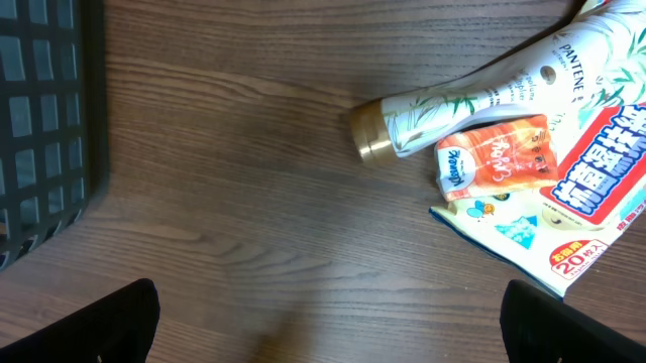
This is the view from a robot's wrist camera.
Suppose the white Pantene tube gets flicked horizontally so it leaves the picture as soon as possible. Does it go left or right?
right
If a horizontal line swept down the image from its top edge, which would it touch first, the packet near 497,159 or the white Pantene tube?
the white Pantene tube
